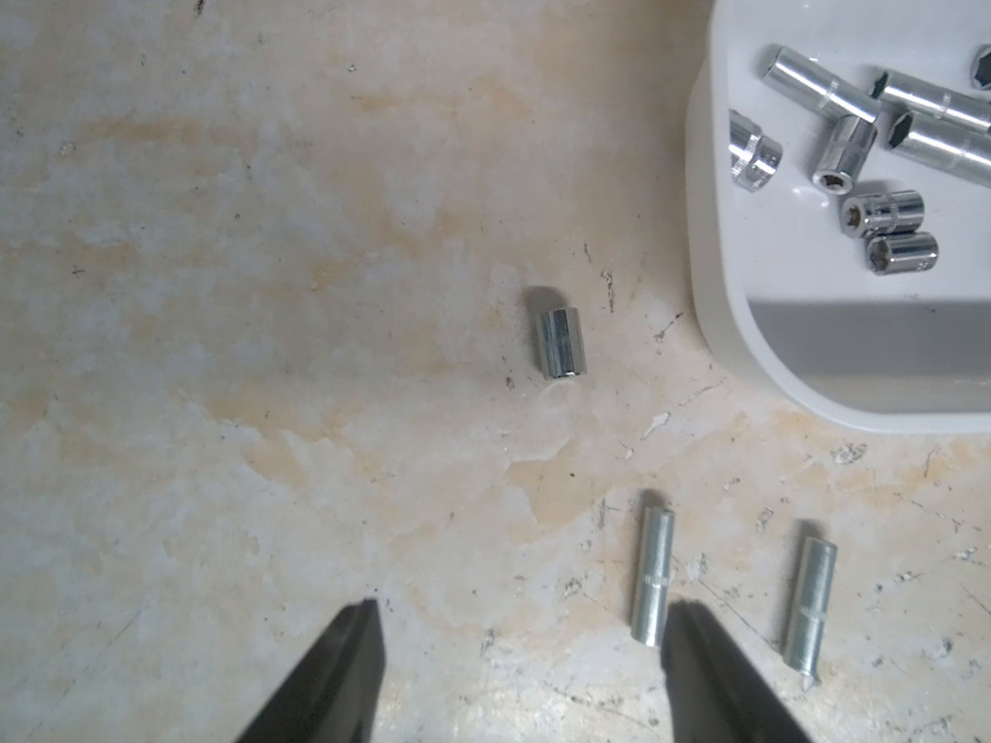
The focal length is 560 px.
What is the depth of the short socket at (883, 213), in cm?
22.4
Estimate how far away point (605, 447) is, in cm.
22.7
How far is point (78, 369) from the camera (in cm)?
22.2
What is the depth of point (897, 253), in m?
0.232
